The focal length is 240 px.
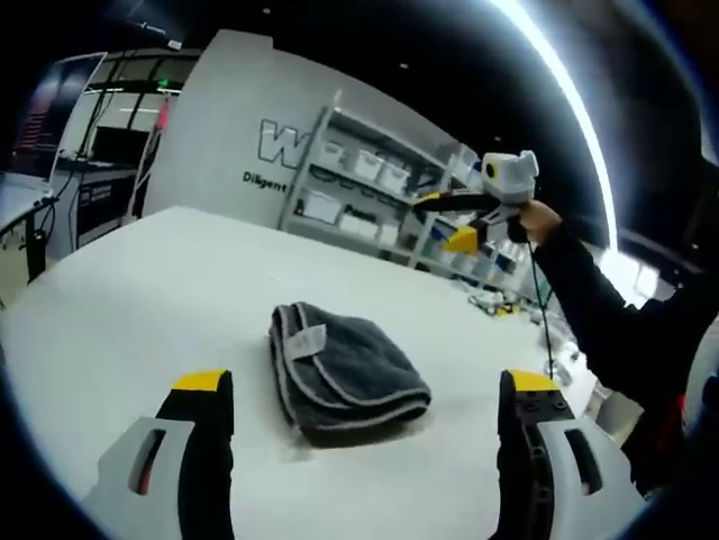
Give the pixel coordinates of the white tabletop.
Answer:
(135,304)

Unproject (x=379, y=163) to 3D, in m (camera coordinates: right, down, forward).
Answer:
(0.154, -1.029, 2.157)

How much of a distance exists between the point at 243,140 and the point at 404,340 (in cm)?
263.6

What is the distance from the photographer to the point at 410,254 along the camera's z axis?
108.93 inches

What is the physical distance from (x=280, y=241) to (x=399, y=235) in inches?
100.21

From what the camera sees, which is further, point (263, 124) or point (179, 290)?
point (263, 124)

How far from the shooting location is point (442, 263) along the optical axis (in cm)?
312.5

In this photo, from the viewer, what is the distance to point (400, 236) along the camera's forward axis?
330.2 cm

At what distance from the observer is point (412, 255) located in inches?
109.08

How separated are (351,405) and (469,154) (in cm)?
320.0

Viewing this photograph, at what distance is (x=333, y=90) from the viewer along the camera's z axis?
2.25 metres

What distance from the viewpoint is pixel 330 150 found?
2114 mm

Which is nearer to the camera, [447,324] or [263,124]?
[447,324]

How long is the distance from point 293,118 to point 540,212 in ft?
9.00

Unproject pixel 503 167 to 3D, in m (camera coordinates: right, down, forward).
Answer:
(0.193, -0.141, 0.264)

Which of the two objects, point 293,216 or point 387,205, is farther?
point 387,205

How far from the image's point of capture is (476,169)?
3537mm

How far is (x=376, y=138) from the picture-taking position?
2.39 meters
